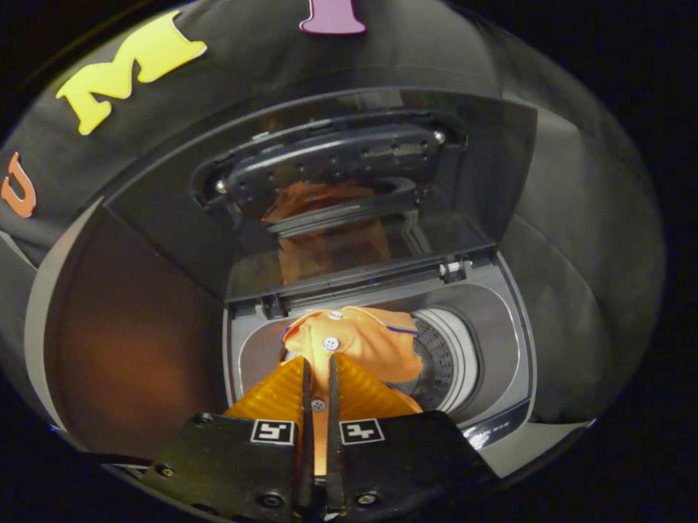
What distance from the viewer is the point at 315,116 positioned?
118mm

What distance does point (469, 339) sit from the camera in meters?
0.24

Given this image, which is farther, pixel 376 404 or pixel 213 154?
pixel 213 154

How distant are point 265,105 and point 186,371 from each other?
0.57m

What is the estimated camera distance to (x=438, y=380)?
0.24 meters

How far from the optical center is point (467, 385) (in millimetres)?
215

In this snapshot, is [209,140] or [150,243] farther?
[150,243]

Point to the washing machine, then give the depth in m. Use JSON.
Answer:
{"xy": [505, 319], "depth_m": 0.208}

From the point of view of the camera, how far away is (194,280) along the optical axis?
0.747 feet

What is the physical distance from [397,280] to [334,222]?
0.382 feet

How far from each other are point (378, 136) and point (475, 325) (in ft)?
0.82

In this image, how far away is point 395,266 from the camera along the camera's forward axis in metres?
0.26

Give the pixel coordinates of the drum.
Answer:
(443, 356)

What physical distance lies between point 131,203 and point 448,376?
388 millimetres

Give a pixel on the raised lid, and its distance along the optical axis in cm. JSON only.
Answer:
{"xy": [316, 196], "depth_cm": 16.8}

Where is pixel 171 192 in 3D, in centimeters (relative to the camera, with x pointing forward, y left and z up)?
(13.1, 13.1, 6.1)

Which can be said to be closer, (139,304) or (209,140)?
(209,140)

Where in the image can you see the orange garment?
[360,341]

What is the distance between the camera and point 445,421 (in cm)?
5.9

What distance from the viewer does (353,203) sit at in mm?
180

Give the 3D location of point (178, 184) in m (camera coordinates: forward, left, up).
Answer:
(0.128, 0.122, 0.066)
